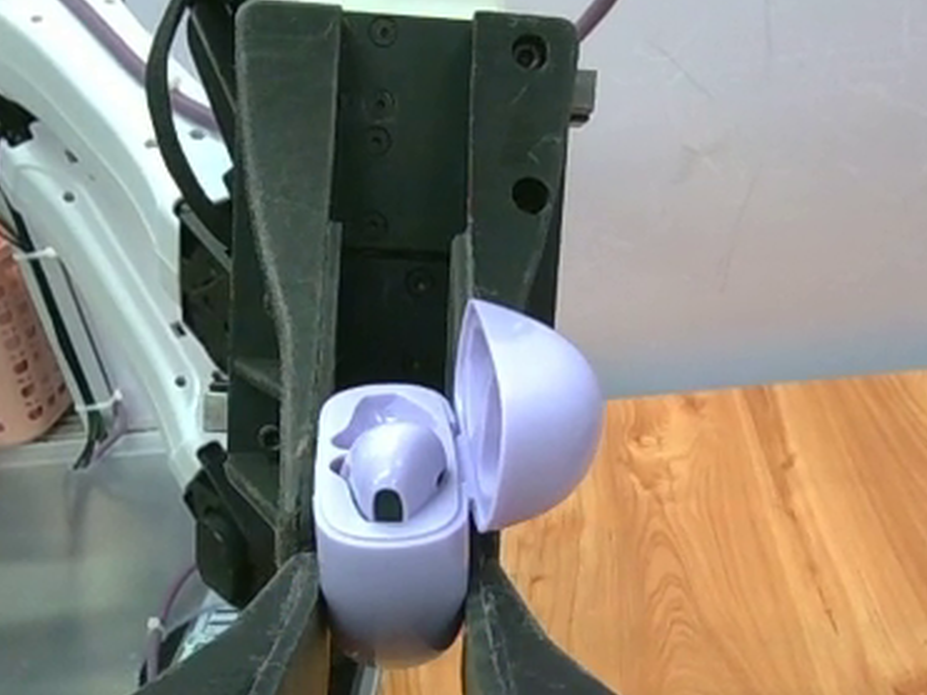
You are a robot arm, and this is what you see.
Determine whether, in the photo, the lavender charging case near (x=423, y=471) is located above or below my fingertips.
Above.
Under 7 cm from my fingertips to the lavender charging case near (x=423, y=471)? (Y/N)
Y.
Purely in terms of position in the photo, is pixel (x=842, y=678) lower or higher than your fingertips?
Lower.
